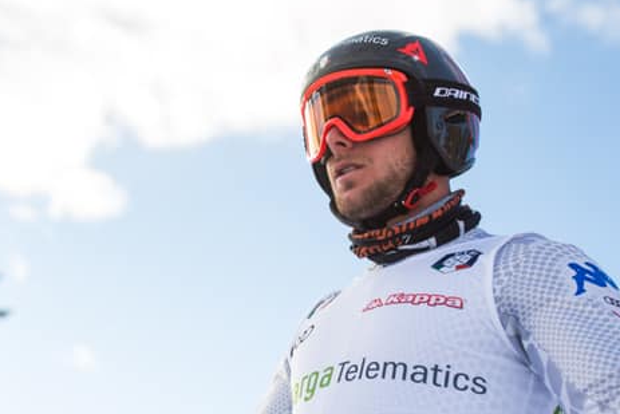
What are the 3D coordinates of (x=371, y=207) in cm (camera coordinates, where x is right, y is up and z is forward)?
(24, 0, 385)

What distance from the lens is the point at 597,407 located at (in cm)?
270

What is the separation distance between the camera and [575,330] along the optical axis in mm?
2881

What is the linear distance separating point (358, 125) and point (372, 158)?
6.5 inches

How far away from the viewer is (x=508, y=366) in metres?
3.10

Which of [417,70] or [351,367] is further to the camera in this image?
[417,70]

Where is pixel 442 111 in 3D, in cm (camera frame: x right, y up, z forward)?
(54, 39, 403)

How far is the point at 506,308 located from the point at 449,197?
2.68ft

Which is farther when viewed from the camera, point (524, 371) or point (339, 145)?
point (339, 145)

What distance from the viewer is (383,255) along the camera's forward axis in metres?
3.77

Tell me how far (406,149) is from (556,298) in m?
1.09

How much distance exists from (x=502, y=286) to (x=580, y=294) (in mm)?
271

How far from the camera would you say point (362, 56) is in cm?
409

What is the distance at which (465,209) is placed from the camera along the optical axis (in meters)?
3.84

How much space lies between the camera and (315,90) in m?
4.16

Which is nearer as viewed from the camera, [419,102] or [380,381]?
[380,381]

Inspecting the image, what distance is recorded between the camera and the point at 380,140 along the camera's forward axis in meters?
3.91

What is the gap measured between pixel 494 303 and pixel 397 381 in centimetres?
41

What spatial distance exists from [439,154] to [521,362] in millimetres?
1083

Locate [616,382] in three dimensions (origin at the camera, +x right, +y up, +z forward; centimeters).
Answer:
(83, -48, 268)

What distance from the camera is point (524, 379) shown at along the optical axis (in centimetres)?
312
